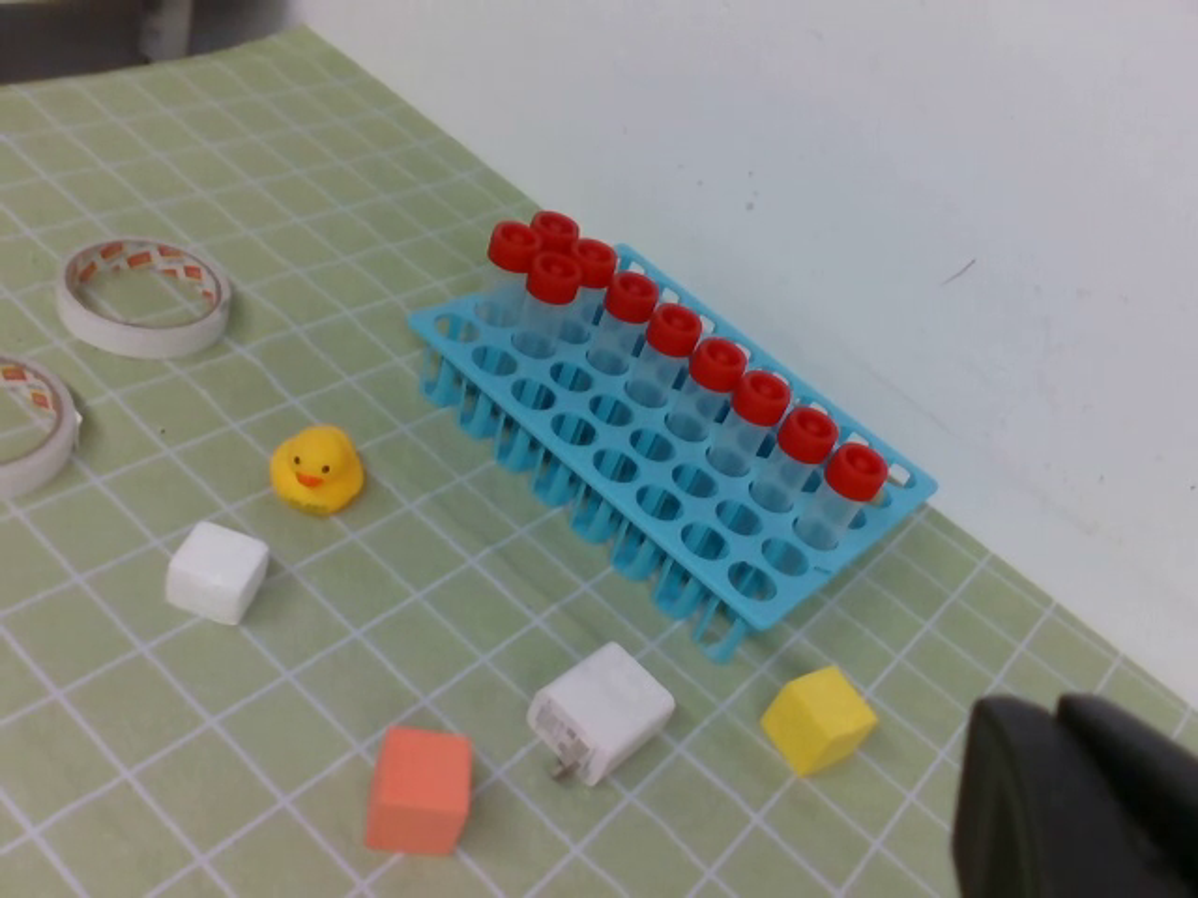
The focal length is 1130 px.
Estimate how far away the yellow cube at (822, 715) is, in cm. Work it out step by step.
True span ≈ 4.8 cm
Opposite edges: (780, 751), (854, 689)
Span in pixels = √((854 - 780)² + (751 - 689)²) = 97 px
Depth = focal length × true span / span in pixels = 1130 × 4.8 / 97 = 55.9 cm
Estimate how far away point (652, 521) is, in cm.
58.5
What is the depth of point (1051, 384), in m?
0.682
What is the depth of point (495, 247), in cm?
66.8
